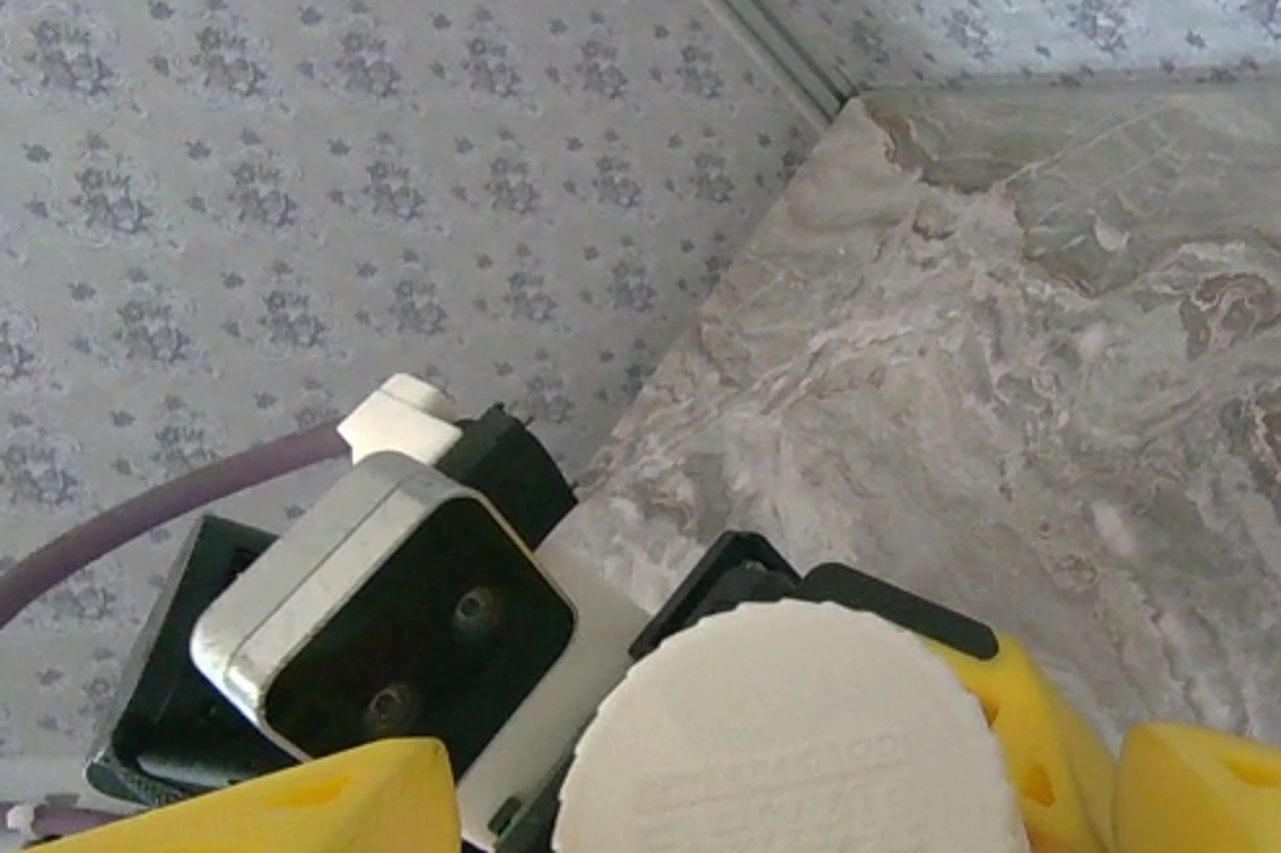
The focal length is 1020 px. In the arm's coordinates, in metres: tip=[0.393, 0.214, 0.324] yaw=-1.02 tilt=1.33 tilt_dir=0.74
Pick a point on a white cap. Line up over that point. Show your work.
White cap: pixel (789, 833)
Spot straight below the gripper: (785, 778)
Gap right in the picture: about 0.008 m
Gap up in the picture: about -0.011 m
Picture right, in the arm's axes = (cos(yaw), sin(yaw)) = (cos(-1.02), sin(-1.02)) = (0.523, -0.852)
Picture up, in the arm's axes = (-sin(yaw), cos(yaw)) = (0.852, 0.523)
Move = gap right * picture right + gap up * picture up = 0.008 * (0.523, -0.852) + (-0.011) * (0.852, 0.523) = (-0.005, -0.013) m
Goal = tip + move = (0.393, 0.214) + (-0.005, -0.013) = (0.388, 0.201) m
Distance to move = sqrt((-0.005)^2 + (-0.013)^2) = 0.014 m
Lined up before the move (within 0.02 m)? 0.014 < 0.02, so yes
